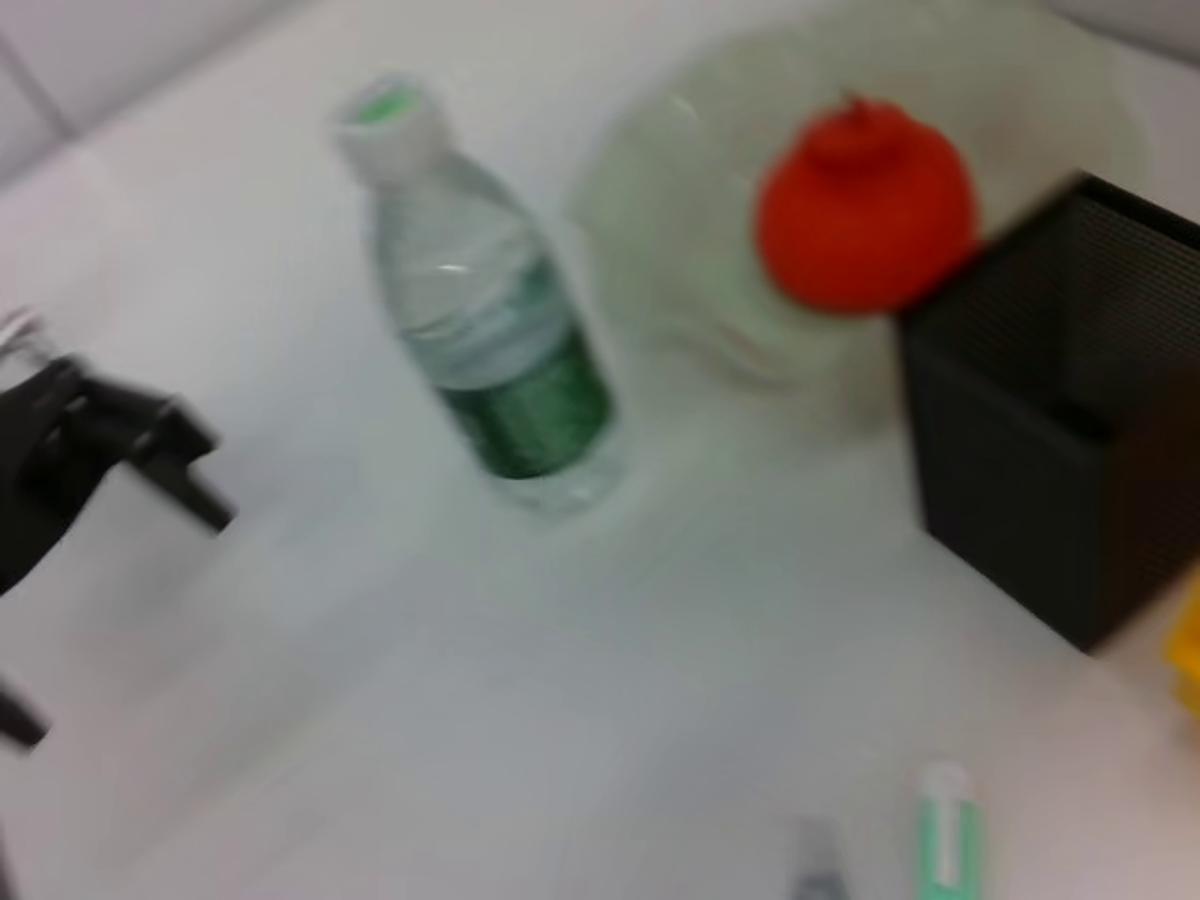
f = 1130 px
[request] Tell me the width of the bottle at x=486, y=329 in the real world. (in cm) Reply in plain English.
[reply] The real-world width of the bottle at x=486, y=329 is close to 5.7 centimeters.
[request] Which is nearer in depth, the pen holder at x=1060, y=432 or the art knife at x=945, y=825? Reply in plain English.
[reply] Looking at the pen holder at x=1060, y=432 and the art knife at x=945, y=825, the camera sits closer to the pen holder.
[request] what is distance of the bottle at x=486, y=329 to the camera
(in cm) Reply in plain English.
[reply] The z-distance from the camera to the bottle at x=486, y=329 is 36.9 centimeters.
